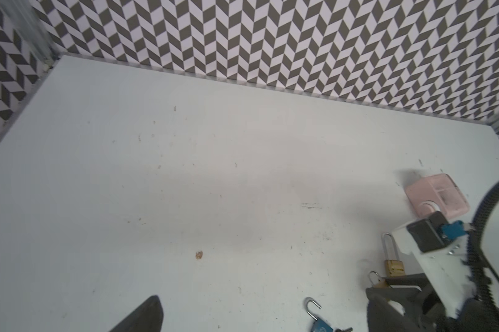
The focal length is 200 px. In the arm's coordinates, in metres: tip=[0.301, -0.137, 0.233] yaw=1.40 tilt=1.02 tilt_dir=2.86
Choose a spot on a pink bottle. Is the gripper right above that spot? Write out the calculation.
Pink bottle: at (433, 194)
Going straight down, the gripper lands at: (229, 319)
Error right in the picture ≈ 0.353 m
Error up in the picture ≈ 0.185 m
Picture right, in the arm's axes = (cos(yaw), sin(yaw)) = (cos(1.40), sin(1.40)) = (0.170, 0.985)
Picture up, in the arm's axes = (-sin(yaw), cos(yaw)) = (-0.985, 0.170)
Move = error right × picture right + error up × picture up = 0.353 × (0.170, 0.985) + 0.185 × (-0.985, 0.170) = (-0.122, 0.379) m
Target = tip + move = (0.301, -0.137) + (-0.122, 0.379) = (0.179, 0.242) m
Length of the move = √((-0.122)² + 0.379²) = 0.398 m
Lined up (within 0.02 m)? 0.398 ≥ 0.02, so no
